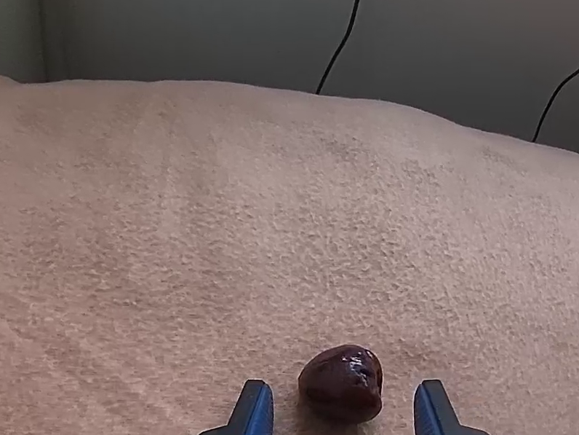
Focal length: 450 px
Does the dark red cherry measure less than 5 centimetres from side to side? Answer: yes
